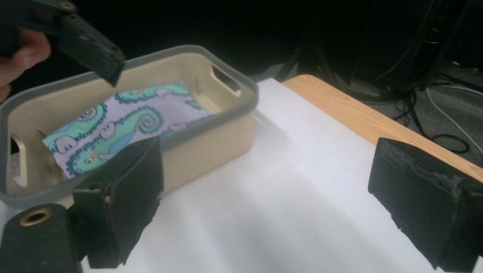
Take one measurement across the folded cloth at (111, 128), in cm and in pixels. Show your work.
True size ≈ 19.0 cm
Endpoints: (53, 154), (188, 94)
Size in the image = √((188 − 53)² + (154 − 94)²) = 148 px
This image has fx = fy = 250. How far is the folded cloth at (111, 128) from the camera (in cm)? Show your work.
Distance from the camera = focal length × true size ÷ size in the image = 250 × 19.0 ÷ 148 = 32.1 cm
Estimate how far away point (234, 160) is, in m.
0.330
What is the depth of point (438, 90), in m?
1.507
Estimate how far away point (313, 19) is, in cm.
121.0
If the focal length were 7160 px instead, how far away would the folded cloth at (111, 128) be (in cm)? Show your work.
Distance from the camera = focal length × true size ÷ size in the image = 7160 × 19.0 ÷ 148 = 919.2 cm
